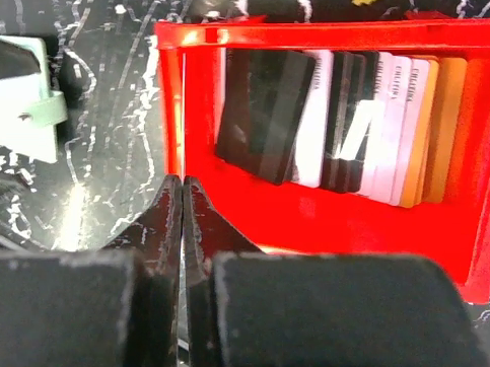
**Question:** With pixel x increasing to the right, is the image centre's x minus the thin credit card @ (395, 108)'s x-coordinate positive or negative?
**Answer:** Negative

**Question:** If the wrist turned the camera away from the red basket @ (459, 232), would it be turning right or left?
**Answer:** Left

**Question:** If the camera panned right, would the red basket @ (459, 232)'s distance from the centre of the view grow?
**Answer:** No

